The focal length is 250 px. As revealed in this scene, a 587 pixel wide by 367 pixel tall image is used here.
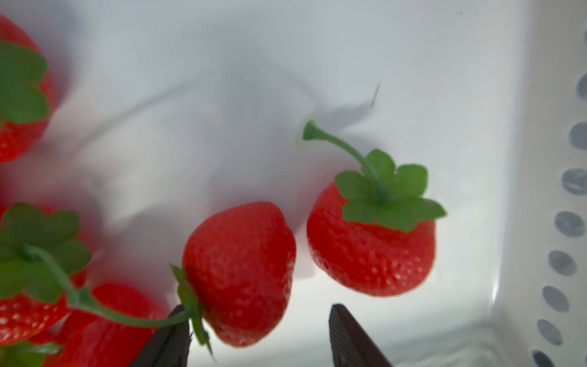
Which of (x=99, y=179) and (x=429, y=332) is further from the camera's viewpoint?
(x=429, y=332)

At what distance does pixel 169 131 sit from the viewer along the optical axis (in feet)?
0.286

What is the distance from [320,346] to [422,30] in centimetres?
13.3

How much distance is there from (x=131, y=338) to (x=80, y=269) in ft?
0.091

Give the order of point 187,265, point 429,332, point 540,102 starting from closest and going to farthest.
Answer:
point 187,265 < point 540,102 < point 429,332

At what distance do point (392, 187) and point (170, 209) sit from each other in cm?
8.0

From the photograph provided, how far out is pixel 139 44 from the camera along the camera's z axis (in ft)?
0.255

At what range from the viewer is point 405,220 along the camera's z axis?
0.258ft

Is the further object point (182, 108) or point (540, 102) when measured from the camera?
point (540, 102)

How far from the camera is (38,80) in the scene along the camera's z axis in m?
0.059

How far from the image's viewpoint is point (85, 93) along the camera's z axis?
0.078m

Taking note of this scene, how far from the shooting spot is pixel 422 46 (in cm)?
9.8

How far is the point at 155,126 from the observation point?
86 mm

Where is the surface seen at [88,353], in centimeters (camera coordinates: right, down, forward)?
(-6.6, 5.1, 7.5)

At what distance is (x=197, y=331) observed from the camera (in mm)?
76

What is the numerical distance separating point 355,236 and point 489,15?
3.54 inches

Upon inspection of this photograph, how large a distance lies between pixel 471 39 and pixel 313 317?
123mm

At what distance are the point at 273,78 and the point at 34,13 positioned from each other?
0.262 feet

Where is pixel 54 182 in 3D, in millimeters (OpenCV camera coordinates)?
(-90, 0, 83)

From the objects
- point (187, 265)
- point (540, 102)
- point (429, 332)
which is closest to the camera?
point (187, 265)

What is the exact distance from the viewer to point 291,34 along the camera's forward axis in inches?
3.43

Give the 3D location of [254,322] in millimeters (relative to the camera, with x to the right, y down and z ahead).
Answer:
(-13, 40, 79)
